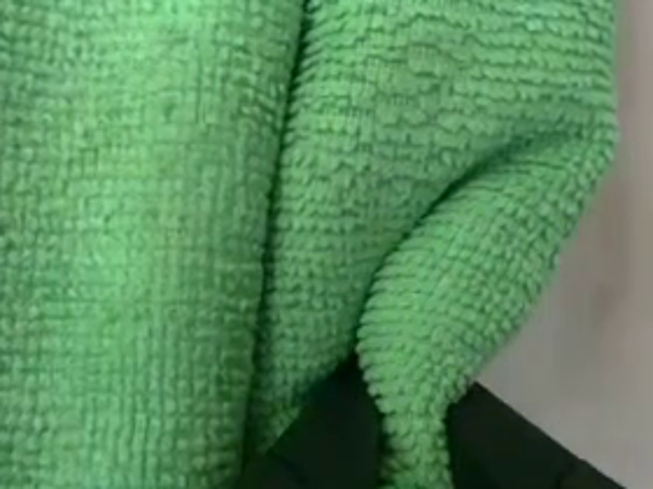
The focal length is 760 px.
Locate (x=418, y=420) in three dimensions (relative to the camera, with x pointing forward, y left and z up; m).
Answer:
(0.086, -0.011, -0.020)

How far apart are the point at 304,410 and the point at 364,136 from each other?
0.034 m

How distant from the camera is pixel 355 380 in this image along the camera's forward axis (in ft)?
0.320

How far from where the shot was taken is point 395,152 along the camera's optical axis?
9.5 centimetres

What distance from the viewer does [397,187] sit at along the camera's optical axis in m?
0.096

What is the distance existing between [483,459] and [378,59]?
50 mm

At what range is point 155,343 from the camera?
0.088 metres

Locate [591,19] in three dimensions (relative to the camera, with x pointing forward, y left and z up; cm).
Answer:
(10.3, -3.6, 3.1)

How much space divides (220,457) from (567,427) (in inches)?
2.51

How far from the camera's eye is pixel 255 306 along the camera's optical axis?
0.310 ft

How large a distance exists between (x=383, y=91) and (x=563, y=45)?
2.7cm

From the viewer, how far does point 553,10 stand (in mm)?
101

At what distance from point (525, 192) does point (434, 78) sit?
1.9cm

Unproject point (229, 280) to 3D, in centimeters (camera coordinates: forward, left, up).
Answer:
(9.1, 1.2, -0.4)

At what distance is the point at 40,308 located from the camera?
0.088m

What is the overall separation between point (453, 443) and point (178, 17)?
5.9 cm

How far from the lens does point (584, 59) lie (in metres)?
0.103

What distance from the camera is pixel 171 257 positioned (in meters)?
0.089
